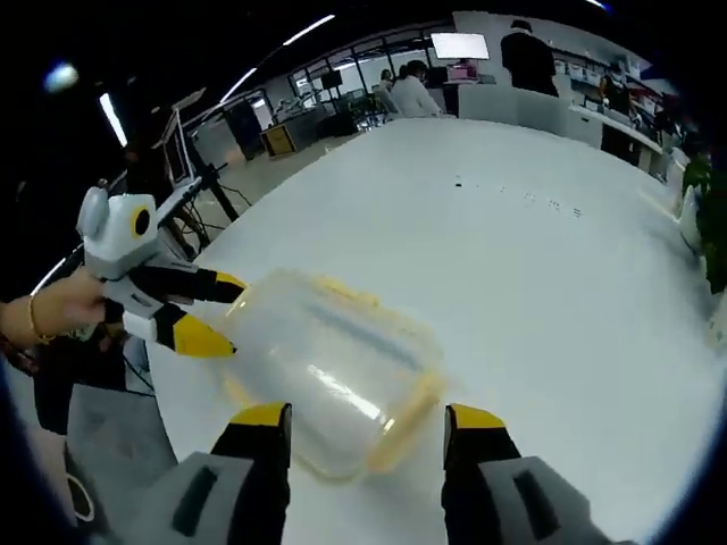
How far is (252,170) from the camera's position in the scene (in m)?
3.975

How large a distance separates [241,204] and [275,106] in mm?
3352

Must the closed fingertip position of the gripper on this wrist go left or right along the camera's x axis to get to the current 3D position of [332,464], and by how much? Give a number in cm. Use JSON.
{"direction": "left", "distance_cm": 3.9}

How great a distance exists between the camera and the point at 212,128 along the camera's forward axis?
12.429 feet

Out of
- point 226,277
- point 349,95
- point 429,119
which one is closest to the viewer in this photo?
point 226,277

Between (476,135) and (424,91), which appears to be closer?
(476,135)

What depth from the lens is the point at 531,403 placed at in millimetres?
141

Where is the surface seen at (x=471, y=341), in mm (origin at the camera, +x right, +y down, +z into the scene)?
(94, 45, 194)

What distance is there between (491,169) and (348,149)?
1.579ft

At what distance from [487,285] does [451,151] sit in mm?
416

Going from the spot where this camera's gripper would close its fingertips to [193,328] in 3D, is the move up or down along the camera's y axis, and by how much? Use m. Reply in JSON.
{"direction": "up", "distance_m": 0.028}

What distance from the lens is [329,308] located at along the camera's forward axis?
263mm

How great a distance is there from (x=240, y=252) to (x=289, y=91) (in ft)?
19.317

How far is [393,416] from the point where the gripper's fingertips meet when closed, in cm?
6.6

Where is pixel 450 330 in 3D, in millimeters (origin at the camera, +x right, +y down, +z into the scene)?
(77, 37, 207)

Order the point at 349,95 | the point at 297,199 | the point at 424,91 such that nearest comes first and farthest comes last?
1. the point at 297,199
2. the point at 424,91
3. the point at 349,95

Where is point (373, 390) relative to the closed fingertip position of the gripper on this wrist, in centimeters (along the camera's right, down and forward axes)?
(-0.5, 3.0, 6.5)

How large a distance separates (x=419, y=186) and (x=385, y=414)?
0.362 meters

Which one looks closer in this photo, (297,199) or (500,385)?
(500,385)

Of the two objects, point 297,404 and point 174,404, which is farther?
point 174,404

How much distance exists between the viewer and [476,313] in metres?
0.209

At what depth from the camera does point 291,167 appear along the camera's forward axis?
10.542 ft

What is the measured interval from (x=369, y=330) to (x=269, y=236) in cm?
29.9

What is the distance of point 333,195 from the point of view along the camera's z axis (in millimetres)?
450

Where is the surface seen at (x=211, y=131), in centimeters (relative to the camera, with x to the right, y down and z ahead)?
(-361.3, -374.6, 381.0)

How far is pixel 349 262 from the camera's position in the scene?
0.303 meters

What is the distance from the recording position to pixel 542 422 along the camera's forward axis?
127mm
